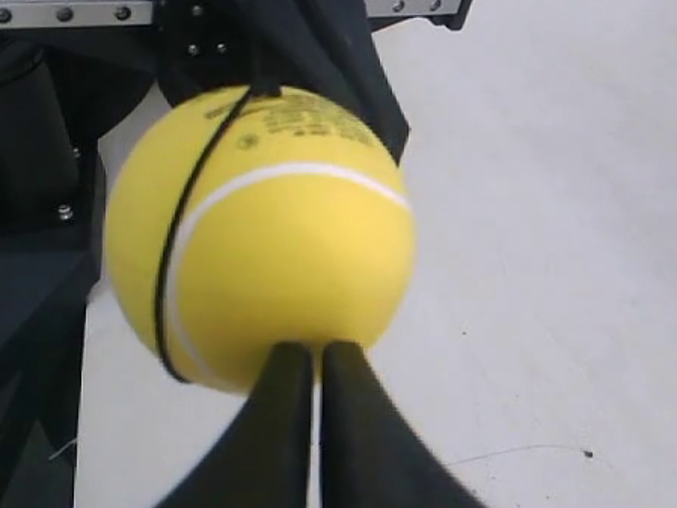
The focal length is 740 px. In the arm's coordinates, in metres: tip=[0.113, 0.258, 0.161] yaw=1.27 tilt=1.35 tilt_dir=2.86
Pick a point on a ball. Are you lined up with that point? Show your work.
Ball: at (260, 243)
Spot straight below the gripper: (321, 391)
Gap right in the picture: about -0.008 m
Gap up in the picture: about 0.009 m
Picture right, in the arm's axes = (cos(yaw), sin(yaw)) = (cos(1.27), sin(1.27)) = (0.296, 0.955)
Picture up, in the arm's axes = (-sin(yaw), cos(yaw)) = (-0.955, 0.296)
Move = gap right * picture right + gap up * picture up = -0.008 * (0.296, 0.955) + 0.009 * (-0.955, 0.296) = (-0.011, -0.005) m
Target = tip + move = (0.113, 0.258) + (-0.011, -0.005) = (0.102, 0.253) m
Distance to move = sqrt((-0.011)^2 + (-0.005)^2) = 0.012 m
Lined up (within 0.02 m)? 0.012 < 0.02, so yes
